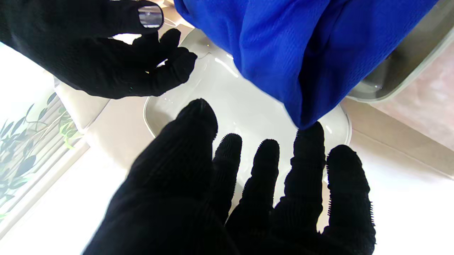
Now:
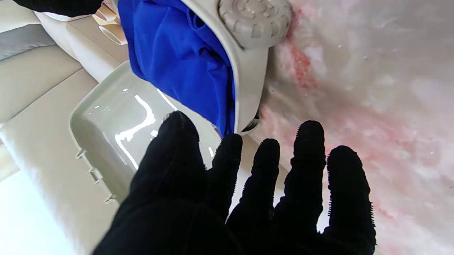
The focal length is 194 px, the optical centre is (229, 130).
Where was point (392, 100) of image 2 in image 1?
out of view
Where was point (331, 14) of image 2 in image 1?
out of view
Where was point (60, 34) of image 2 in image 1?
hidden
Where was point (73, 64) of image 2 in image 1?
hidden
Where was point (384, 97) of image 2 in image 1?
out of view
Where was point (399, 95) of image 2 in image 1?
out of view
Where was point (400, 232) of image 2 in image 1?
out of view
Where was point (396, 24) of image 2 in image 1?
out of view
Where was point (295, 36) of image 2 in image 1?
out of view
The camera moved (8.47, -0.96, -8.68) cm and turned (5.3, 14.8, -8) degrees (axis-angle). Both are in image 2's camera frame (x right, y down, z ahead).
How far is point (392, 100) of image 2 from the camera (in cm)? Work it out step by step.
In image 1: out of view, so can't triangulate
Depth by eye ≈ 14.9 cm
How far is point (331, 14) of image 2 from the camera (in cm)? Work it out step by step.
In image 1: out of view, so can't triangulate
Depth by eye ≈ 14.1 cm
